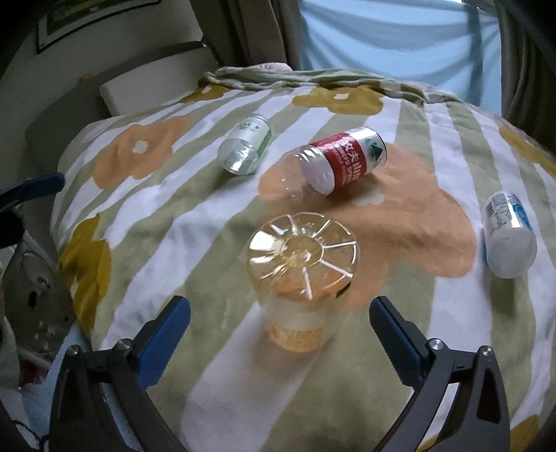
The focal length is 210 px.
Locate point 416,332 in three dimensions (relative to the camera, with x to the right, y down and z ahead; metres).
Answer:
(0.059, 0.040, 0.070)

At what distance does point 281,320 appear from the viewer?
0.11 m

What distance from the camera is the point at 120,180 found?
14.55 inches

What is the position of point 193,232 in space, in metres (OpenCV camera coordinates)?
(-0.094, -0.006, 0.226)

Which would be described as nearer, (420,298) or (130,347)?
(130,347)

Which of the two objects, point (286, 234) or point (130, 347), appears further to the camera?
point (286, 234)

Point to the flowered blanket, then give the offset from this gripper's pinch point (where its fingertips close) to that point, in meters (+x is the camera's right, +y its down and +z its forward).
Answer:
(195, 243), offset (-0.089, -0.030, 0.087)

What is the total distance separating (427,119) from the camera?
335 mm

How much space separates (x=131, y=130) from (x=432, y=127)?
75.9 cm

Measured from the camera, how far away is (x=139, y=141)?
44.0 cm

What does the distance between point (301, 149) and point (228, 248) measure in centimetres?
13.0

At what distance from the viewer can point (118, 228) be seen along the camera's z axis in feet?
0.81

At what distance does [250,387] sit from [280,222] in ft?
0.37

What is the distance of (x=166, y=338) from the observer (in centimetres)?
7.9

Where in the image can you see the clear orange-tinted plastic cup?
(302,278)

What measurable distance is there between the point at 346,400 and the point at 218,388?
0.291 feet

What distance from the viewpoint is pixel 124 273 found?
20.6cm

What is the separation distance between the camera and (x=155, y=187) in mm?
321

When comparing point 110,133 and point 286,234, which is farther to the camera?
point 110,133
